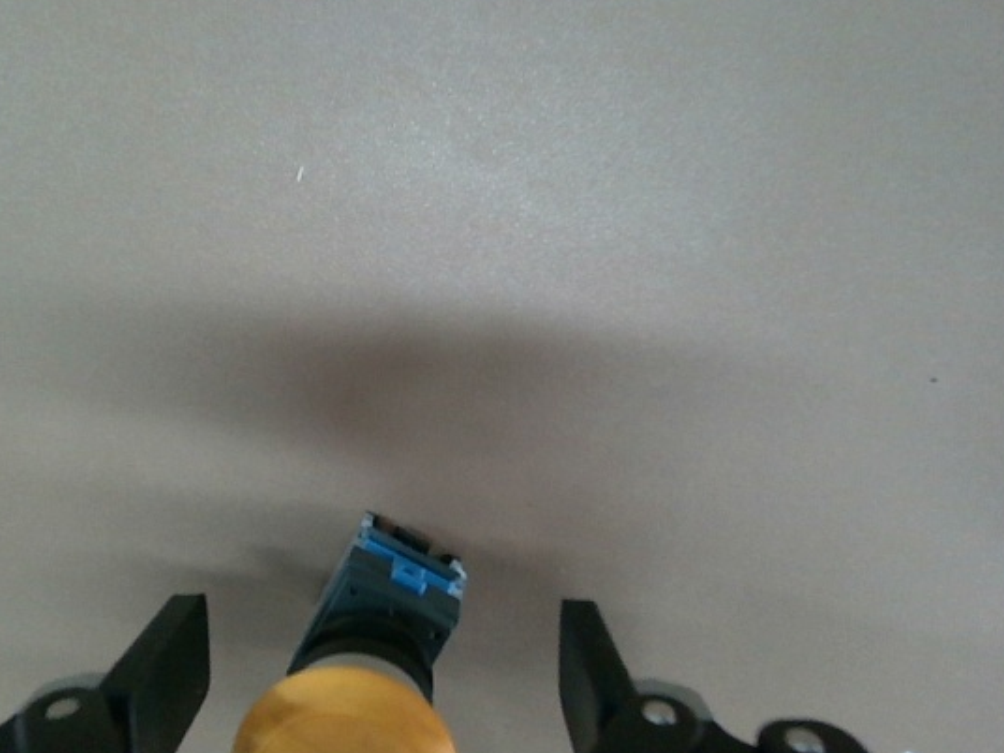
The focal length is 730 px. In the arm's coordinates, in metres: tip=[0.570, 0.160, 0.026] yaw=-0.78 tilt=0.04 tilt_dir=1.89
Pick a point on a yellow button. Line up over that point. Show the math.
Yellow button: pixel (349, 737)
Where the gripper would land: (389, 628)
Gap right in the image ≈ -0.002 m
Gap up in the image ≈ 0.006 m, ignoring height (the point only appears below the landing spot because of the viewpoint)
Image right, in the arm's axes = (cos(yaw), sin(yaw)) = (cos(-0.78), sin(-0.78)) = (0.711, -0.703)
Image up, in the arm's axes = (-sin(yaw), cos(yaw)) = (0.703, 0.711)
Move = gap right × image right + gap up × image up = -0.002 × (0.711, -0.703) + 0.006 × (0.703, 0.711) = (0.003, 0.006) m
New position = tip + move = (0.570, 0.160) + (0.003, 0.006) = (0.573, 0.166) m
Distance to move = √(0.003² + 0.006²) = 0.007 m
Lined up before moving (within 0.02 m)? 0.007 < 0.02, so yes
